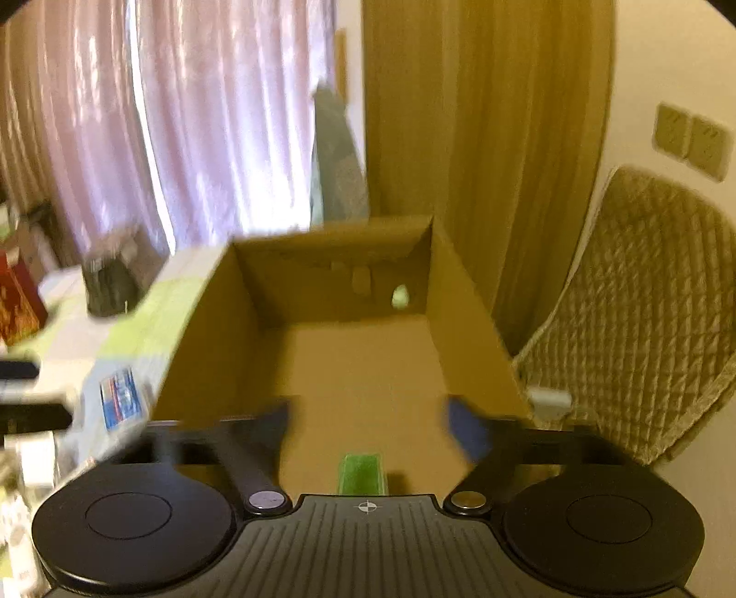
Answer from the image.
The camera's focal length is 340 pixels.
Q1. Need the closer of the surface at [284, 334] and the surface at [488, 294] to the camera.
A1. the surface at [284, 334]

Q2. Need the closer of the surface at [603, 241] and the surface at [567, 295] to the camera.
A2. the surface at [603, 241]

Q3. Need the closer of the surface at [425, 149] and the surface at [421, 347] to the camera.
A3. the surface at [421, 347]

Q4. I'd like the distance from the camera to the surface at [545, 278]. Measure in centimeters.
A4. 75.8 cm

